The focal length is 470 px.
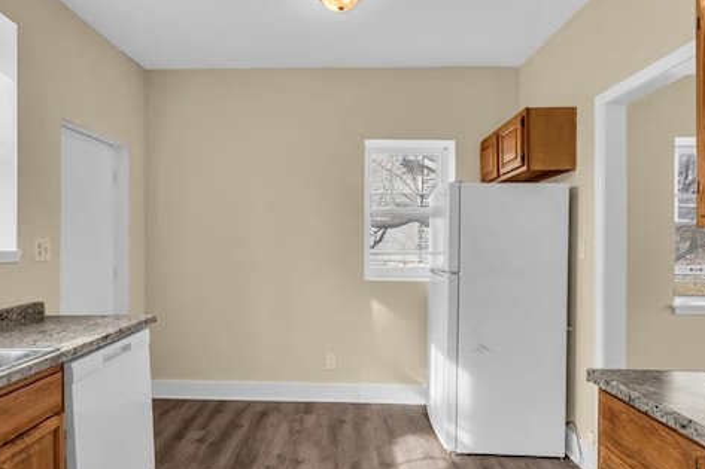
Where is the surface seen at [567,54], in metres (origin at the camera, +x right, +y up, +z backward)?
(1.33, 1.12, -3.03)

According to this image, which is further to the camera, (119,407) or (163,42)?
(163,42)

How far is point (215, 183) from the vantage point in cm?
380

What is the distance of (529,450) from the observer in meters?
2.84

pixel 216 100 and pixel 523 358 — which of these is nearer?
pixel 523 358

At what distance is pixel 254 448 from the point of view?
2.85 meters

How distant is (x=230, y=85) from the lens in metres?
3.82

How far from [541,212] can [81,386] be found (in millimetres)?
2586

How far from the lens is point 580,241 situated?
2.86 m

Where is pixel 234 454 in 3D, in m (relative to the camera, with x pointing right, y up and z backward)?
(-0.72, -1.34, -2.76)

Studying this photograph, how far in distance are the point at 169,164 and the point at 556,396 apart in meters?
3.29

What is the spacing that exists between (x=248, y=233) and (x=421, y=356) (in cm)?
171

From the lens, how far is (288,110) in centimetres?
381

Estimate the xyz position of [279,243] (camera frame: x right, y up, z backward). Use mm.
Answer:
(-595, -75, -3780)

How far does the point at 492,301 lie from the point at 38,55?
2888mm

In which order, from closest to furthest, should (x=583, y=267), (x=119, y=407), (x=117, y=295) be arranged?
(x=119, y=407) < (x=583, y=267) < (x=117, y=295)

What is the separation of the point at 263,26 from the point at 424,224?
191cm

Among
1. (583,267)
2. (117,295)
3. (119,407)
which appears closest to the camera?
(119,407)

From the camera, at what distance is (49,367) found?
1.60m

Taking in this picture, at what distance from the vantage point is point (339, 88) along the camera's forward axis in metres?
3.82

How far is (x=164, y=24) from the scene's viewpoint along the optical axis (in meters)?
3.02

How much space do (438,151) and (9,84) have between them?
2898mm
